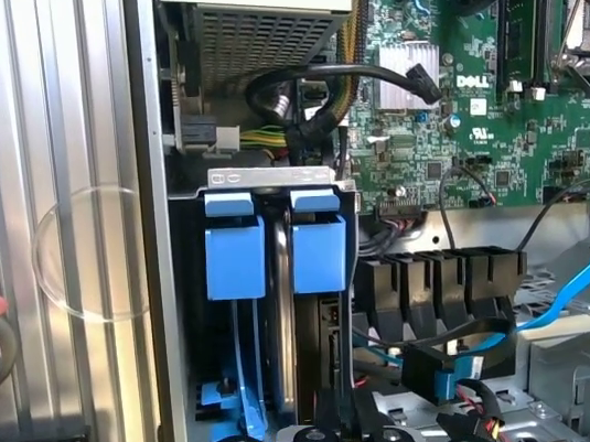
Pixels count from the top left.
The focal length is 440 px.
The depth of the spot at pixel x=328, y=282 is 16.6 cm.
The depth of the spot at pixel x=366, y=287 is 24.5 cm.
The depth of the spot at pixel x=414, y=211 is 31.5 cm.
